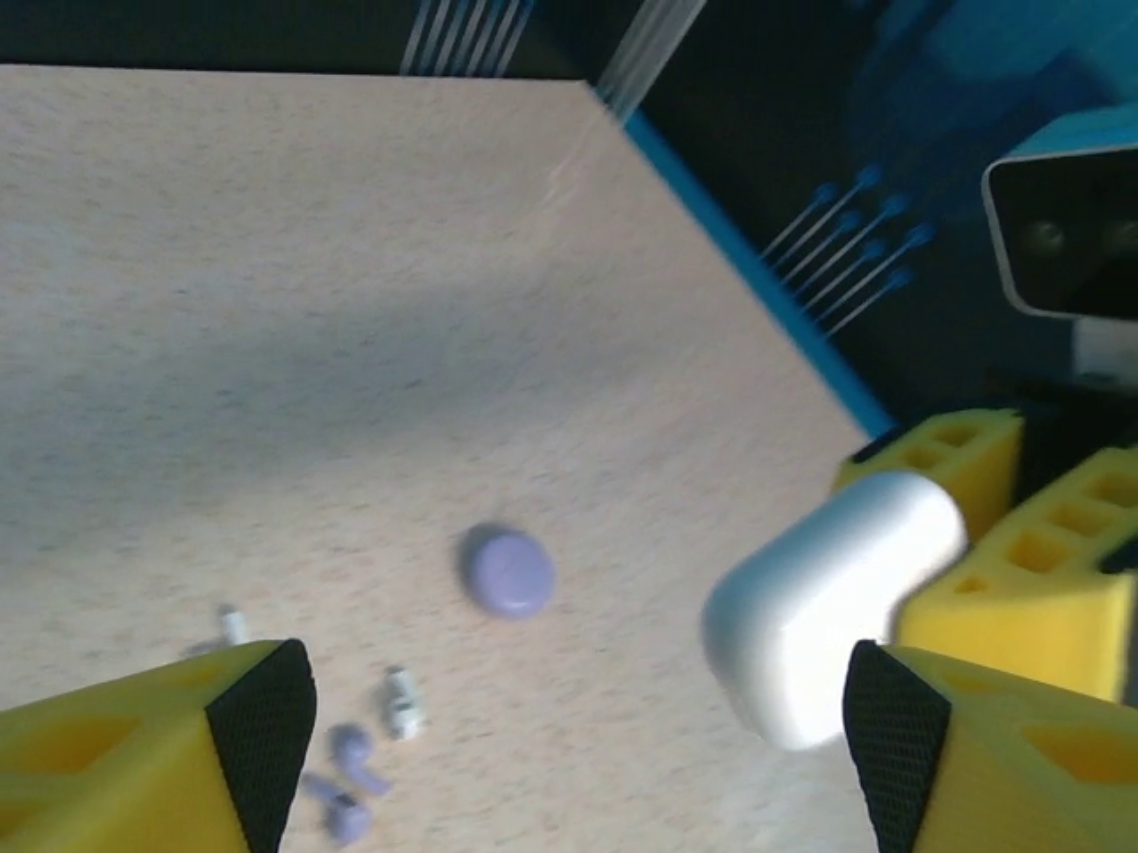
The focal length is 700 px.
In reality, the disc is 4.8 cm wide.
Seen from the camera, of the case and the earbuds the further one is the earbuds.
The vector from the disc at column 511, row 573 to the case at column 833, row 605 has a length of 26.4 cm.
